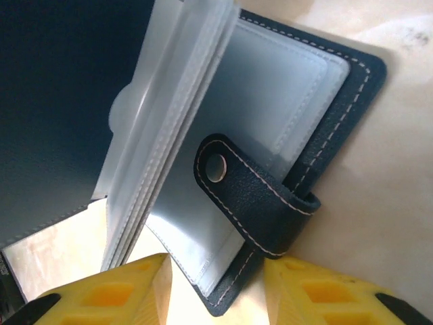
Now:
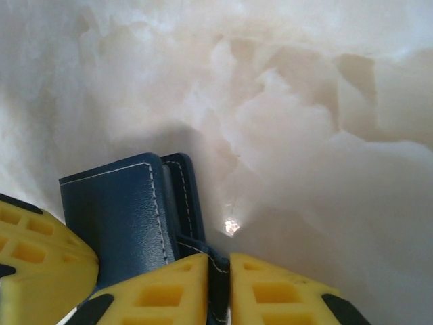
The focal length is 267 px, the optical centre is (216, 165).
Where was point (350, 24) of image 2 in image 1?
out of view
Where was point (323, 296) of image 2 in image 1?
on the gripper
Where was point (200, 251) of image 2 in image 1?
on the gripper
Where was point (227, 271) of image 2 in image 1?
on the gripper
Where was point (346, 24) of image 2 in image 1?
out of view
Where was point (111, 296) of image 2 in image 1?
on the gripper
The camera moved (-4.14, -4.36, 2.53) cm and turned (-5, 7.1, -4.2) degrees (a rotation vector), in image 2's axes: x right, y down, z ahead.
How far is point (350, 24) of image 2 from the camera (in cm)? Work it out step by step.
Same point in image 1: out of view, so can't triangulate
Depth ≈ 7.2 cm
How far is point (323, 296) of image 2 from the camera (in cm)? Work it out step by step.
Same point in image 1: it moves with the camera, so can't triangulate
Depth ≈ 6.2 cm
